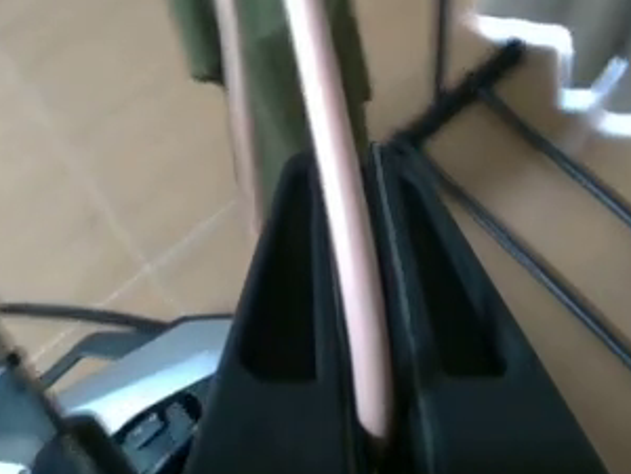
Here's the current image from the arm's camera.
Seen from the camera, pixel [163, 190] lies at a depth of 1171 mm.
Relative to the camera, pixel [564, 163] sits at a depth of 1047 mm.
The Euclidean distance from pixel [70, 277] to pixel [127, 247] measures 112 mm.
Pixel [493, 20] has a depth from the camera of 1148 mm.
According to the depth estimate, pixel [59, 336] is 1131 mm from the camera.
